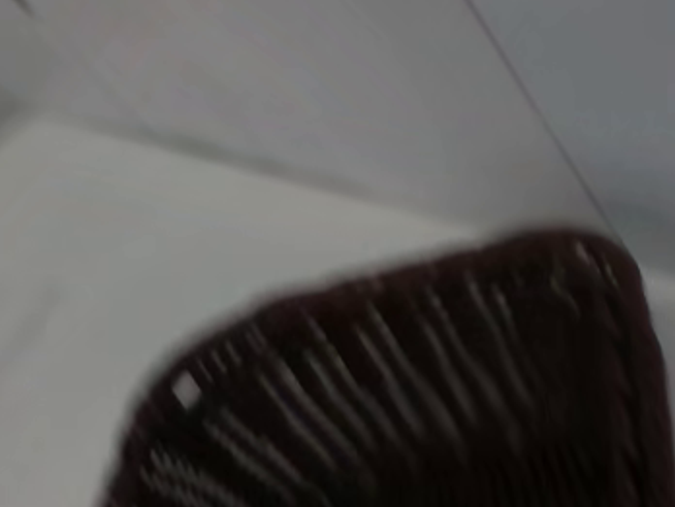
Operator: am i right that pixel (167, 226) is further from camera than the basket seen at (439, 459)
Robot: Yes.
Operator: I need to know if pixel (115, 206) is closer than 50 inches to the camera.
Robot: Yes.
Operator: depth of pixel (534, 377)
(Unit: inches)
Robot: That's 18.2 inches.
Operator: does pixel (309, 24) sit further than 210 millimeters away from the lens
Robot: Yes.
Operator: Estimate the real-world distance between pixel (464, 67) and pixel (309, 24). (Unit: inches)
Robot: Somewhere around 3.5 inches.
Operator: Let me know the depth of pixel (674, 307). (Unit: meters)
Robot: I'd say 0.492 meters.
